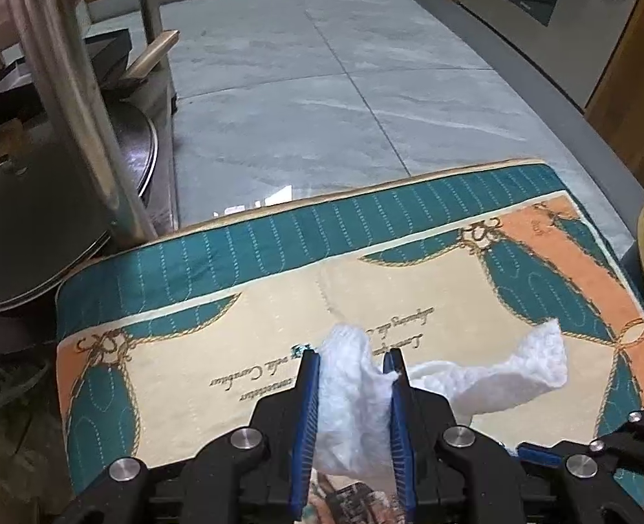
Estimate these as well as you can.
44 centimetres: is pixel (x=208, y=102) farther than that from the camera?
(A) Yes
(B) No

(A) Yes

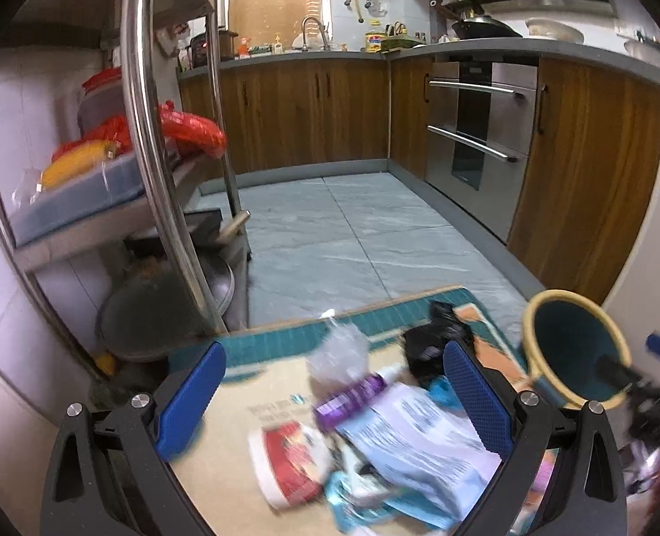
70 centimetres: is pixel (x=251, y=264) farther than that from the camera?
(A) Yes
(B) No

(A) Yes

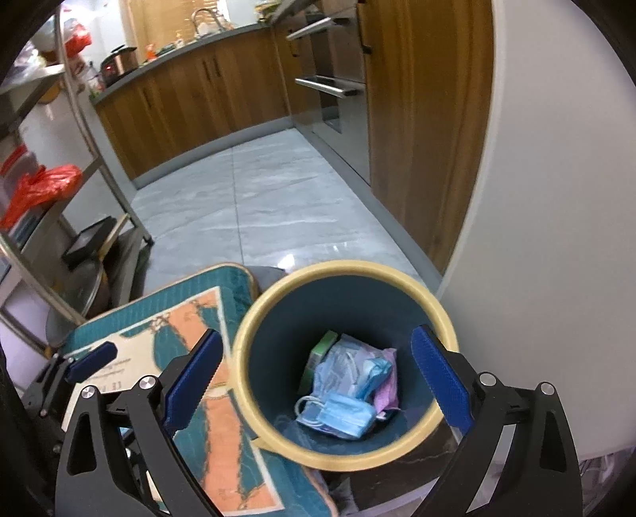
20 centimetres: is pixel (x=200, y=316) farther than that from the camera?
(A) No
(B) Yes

(B) Yes

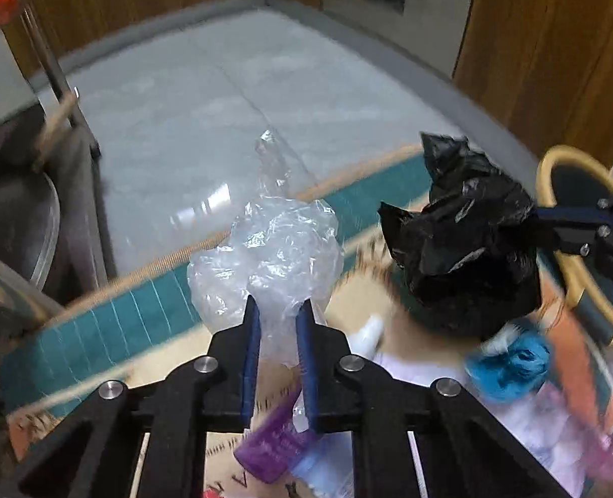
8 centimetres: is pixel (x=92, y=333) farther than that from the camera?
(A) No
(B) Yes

(B) Yes

